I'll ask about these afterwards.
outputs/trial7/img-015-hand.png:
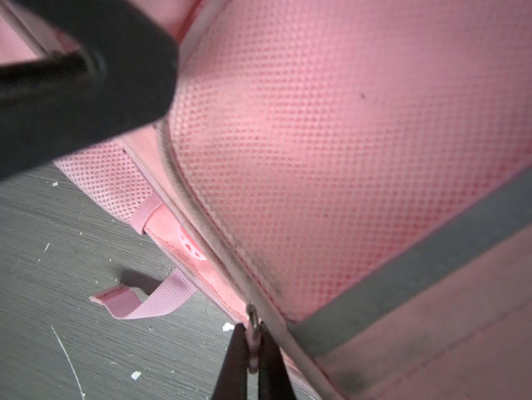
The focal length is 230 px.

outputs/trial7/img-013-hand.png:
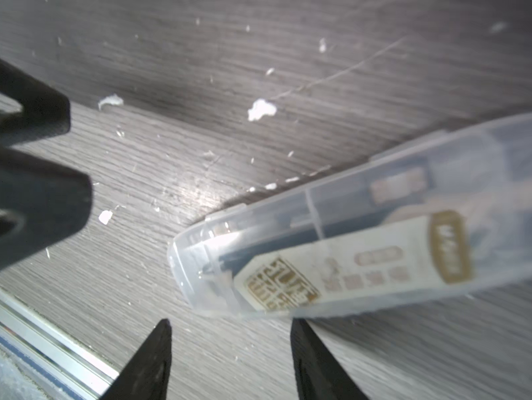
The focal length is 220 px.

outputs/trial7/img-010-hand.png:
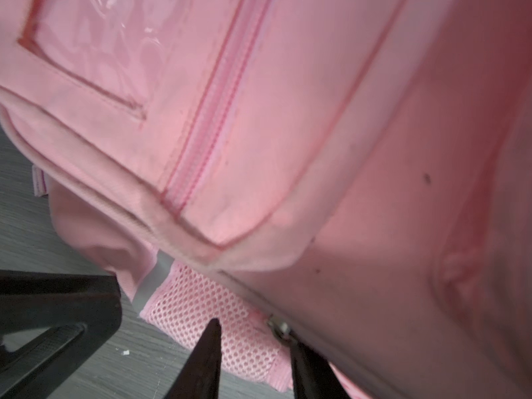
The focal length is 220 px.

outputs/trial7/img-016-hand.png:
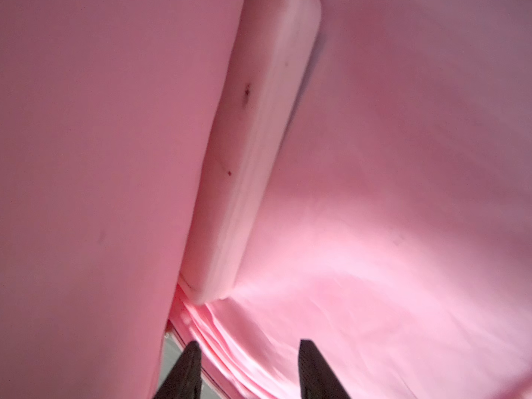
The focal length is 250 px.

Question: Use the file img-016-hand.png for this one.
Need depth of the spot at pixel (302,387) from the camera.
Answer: I'd estimate 8.6 cm.

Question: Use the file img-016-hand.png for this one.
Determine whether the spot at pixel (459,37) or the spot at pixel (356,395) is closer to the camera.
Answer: Looks like the spot at pixel (459,37).

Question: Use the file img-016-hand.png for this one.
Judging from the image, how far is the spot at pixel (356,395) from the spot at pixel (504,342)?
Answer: Roughly 7.7 cm.

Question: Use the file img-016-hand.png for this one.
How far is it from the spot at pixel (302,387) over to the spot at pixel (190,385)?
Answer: It comes to 4.0 cm.

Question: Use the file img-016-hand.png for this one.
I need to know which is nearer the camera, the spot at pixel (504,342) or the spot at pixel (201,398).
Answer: the spot at pixel (504,342)

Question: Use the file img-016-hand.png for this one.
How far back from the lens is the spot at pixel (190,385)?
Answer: I'd say 7.1 cm.

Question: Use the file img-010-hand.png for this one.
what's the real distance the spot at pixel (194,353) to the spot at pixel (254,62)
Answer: Around 8.6 cm, point to point.

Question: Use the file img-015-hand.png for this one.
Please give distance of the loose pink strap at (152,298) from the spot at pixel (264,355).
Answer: Looks like 13.5 cm.

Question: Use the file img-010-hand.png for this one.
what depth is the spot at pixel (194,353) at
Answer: About 7.0 cm from the camera.

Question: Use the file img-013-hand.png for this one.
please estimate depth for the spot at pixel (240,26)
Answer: That's 7.9 cm.

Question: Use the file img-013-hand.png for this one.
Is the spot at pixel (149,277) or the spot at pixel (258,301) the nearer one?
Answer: Closer: the spot at pixel (258,301)

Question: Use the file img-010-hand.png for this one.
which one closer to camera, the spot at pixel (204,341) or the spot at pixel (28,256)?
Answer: That would be the spot at pixel (204,341).

